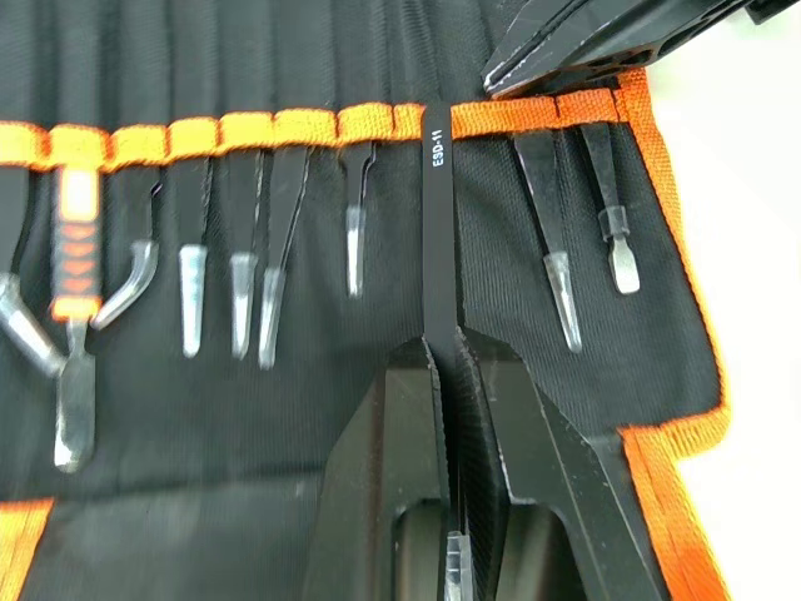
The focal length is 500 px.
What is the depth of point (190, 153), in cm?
13.2
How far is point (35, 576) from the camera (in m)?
0.108
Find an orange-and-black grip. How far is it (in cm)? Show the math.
Pixel: (76, 244)
Edges: (75, 322), (80, 168)
Apparent size = sqrt((80 - 75)^2 + (322 - 168)^2) = 154 px
Actual size ≈ 4.1 cm
Depth = focal length * actual size / apparent size = 500 * 4.1 / 154 = 13.3 cm
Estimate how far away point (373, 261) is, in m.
0.128
